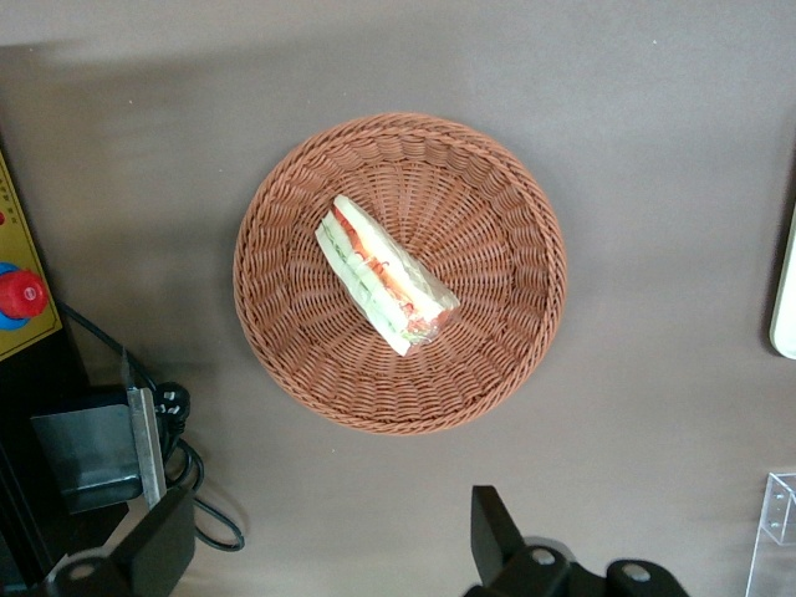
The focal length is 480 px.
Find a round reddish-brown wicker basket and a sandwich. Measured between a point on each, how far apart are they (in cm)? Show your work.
Round reddish-brown wicker basket: pixel (285, 323), depth ≈ 45.8 cm
Sandwich: pixel (384, 275), depth ≈ 39.9 cm
Gap in the image plane ≈ 10.5 cm
Depth gap = 45.8 - 39.9 = 5.9 cm
Straight-line distance = sqrt(gap in the image plane^2 + depth gap^2) = sqrt(10.5^2 + 5.9^2) = 12.0 cm
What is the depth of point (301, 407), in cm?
52.0
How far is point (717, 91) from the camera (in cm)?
43.0
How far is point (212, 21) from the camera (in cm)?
41.5
